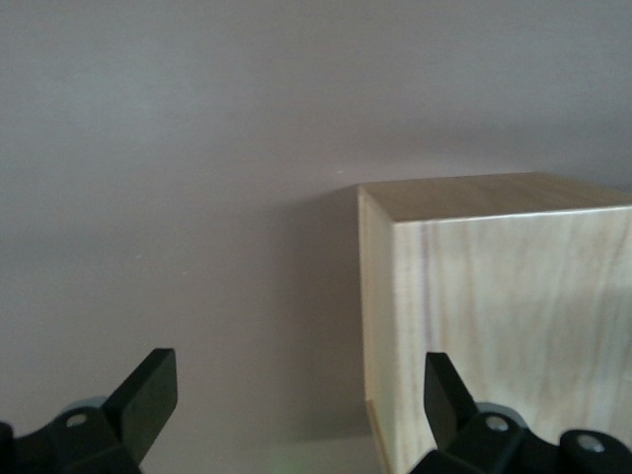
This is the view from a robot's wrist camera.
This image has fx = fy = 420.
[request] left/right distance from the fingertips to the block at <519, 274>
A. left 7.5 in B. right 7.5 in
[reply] B
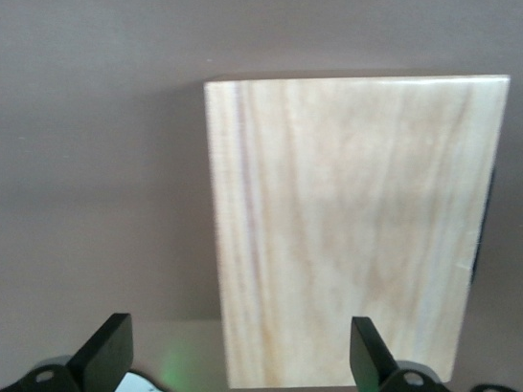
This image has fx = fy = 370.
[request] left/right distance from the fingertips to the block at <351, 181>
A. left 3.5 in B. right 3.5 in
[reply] B
